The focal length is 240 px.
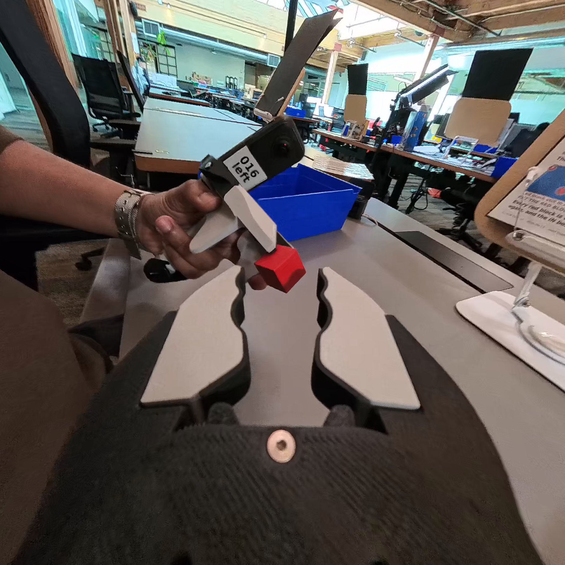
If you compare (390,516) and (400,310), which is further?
(400,310)

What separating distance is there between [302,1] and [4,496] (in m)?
7.28

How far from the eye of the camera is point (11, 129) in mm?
3154

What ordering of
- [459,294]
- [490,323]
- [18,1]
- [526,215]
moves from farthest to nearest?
[18,1] > [459,294] > [490,323] > [526,215]

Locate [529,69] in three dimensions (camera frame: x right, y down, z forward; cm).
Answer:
(469.7, -404.3, 450.2)

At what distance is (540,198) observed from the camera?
0.961 ft

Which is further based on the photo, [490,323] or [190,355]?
[490,323]

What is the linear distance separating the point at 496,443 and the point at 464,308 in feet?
0.72

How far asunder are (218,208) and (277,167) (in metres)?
0.11

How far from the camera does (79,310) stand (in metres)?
1.09

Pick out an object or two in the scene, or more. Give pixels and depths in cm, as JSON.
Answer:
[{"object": "red block", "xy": [281, 268], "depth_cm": 13.9}, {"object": "white-based stand", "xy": [513, 324], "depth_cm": 37.7}, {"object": "blue box", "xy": [302, 203], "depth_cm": 43.6}, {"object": "instruction sheet", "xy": [532, 198], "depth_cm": 29.8}]

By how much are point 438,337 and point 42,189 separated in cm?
52.0

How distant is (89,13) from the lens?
15.225 feet

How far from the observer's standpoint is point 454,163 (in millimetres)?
1627

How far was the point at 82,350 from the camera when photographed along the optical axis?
0.836ft

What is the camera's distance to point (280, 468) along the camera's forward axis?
47 millimetres

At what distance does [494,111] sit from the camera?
147.2cm

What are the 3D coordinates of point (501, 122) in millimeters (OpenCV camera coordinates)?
(1357, -988, 1467)
